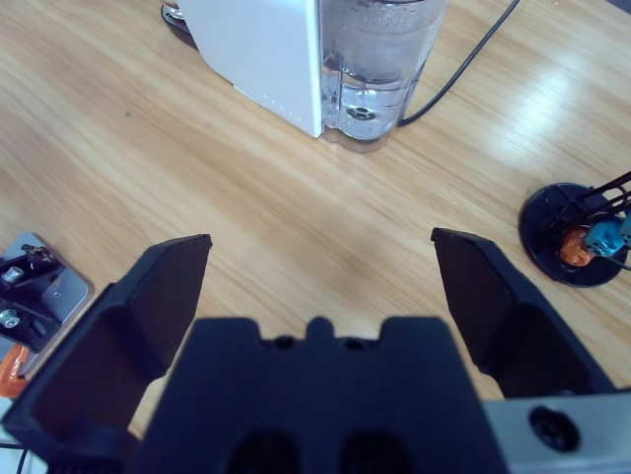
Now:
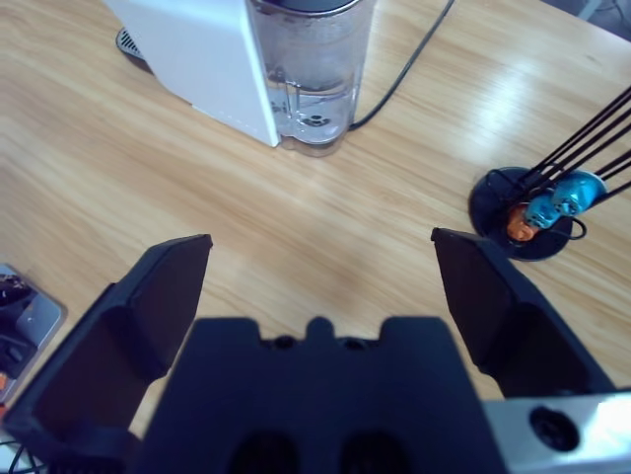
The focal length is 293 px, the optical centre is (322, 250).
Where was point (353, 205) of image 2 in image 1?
[393, 208]
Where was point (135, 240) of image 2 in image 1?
[165, 222]
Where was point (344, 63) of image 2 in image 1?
[409, 56]
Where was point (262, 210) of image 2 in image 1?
[298, 204]
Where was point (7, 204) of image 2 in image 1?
[38, 172]
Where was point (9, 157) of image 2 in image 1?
[43, 123]
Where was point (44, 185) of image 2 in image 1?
[78, 156]
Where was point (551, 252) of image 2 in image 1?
[603, 280]
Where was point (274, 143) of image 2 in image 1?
[317, 134]
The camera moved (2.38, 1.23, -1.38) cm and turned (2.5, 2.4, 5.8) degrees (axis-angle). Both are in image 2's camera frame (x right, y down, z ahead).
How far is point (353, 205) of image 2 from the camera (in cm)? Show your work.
Same point in image 1: (393, 208)
Lens distortion: small
With the camera's turn undone = (393, 208) rotated by (-2.5, -2.4, -5.8) degrees = (376, 215)
Disparity in x = 376 - 353 = 23 px
Pixels from centre = 376 - 322 = 54 px
Depth = (focal length * move right - pixels from centre * move ahead) / disparity = (293 * 2.38 - 54 * (-1.38)) / 23 = (697.34 - (-74.52)) / 23 = 771.86 / 23 = 33.6 cm
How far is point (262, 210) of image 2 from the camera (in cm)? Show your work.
Same point in image 1: (298, 204)
Lens distortion: small
With the camera's turn undone = (298, 204) rotated by (-2.5, -2.4, -5.8) degrees = (282, 220)
Disparity in x = 282 - 262 = 20 px
Pixels from centre = 282 - 322 = -40 px
Depth = (focal length * move right - pixels from centre * move ahead) / disparity = (293 * 2.38 - (-40) * (-1.38)) / 20 = (697.34 - 55.2) / 20 = 642.14 / 20 = 32.1 cm
